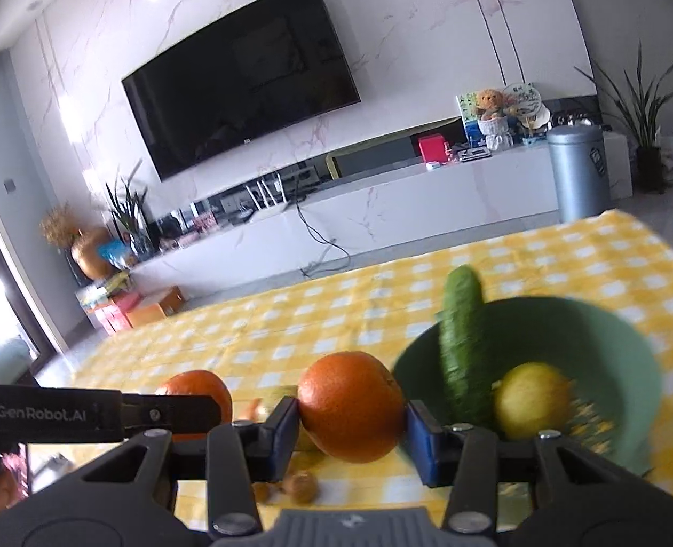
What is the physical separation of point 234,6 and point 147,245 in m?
1.524

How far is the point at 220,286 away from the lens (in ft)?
7.130

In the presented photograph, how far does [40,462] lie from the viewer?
1.445 feet

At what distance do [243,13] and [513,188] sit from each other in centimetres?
155.7

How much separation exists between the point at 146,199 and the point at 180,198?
0.856 ft

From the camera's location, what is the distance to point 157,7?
1766mm

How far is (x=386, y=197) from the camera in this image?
181.2 centimetres

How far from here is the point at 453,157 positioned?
178.7cm

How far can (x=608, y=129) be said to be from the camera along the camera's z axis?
1572 mm

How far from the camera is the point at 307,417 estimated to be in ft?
0.407

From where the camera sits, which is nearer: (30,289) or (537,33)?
(537,33)

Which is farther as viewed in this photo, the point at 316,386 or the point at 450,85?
the point at 450,85

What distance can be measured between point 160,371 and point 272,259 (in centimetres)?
144.1

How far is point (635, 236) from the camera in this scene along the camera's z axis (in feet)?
1.585

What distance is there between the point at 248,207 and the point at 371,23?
47.15 inches

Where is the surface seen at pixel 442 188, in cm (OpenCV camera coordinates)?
(47.5, -39.0, 174.6)

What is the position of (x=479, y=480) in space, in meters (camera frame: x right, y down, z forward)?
(0.028, 0.040, 0.067)

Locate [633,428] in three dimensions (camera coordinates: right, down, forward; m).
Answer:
(0.194, 0.097, 0.194)

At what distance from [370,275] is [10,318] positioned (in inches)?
114.37

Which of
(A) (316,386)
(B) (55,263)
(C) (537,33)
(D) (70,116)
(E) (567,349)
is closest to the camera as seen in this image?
(A) (316,386)

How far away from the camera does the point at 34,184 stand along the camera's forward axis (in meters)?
2.349

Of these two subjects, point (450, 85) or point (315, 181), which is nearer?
point (450, 85)

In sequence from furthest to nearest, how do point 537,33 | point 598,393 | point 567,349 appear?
1. point 537,33
2. point 567,349
3. point 598,393
